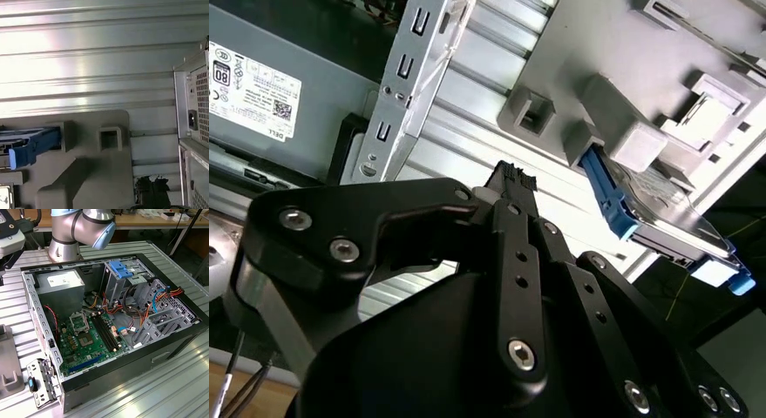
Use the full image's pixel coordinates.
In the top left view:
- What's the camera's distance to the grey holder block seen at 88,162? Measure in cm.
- The grey holder block seen at 88,162 has a depth from the camera of 37.4 cm.
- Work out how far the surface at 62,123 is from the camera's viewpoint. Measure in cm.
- The camera is separated from the surface at 62,123 by 33.8 cm.
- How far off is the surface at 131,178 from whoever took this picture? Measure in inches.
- The range from the camera to the surface at 131,178 is 14.6 in.
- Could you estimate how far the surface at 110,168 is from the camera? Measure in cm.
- From the viewpoint of this photo, the surface at 110,168 is 37.2 cm away.
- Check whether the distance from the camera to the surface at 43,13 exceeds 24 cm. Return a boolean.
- True
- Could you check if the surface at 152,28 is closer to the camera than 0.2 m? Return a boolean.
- False
